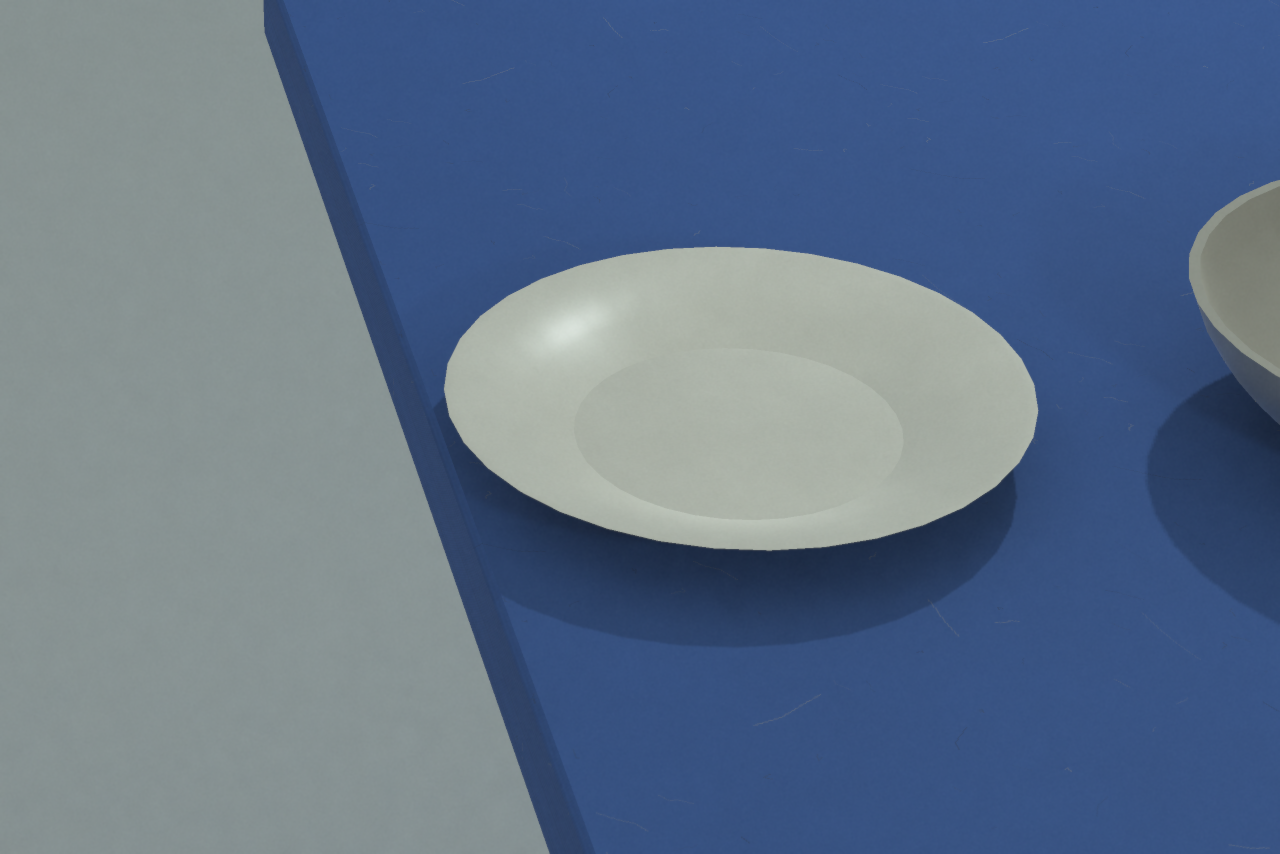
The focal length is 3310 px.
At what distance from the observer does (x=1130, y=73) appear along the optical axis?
1074mm

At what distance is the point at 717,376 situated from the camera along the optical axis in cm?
89.2

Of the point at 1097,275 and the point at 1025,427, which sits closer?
the point at 1025,427

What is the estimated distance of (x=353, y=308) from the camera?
220.9cm

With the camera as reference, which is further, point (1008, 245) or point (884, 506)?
point (1008, 245)

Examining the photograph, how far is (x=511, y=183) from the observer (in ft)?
3.26

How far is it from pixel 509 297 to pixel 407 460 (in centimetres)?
115.5

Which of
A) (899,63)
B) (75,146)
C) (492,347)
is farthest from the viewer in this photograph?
(75,146)

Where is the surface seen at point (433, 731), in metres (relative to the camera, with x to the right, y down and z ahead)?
(-0.113, 0.166, 1.809)

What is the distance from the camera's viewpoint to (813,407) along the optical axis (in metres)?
0.88

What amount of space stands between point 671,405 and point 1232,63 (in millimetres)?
298

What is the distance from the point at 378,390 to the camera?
6.950ft

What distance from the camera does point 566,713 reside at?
766mm

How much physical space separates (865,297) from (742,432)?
2.64 inches

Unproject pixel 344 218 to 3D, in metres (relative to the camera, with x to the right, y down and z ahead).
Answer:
(-0.089, -0.063, 0.998)

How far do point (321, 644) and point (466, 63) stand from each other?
0.85 m

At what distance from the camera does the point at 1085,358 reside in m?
0.91

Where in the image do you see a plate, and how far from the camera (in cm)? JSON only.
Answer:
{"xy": [741, 398], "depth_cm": 88.2}
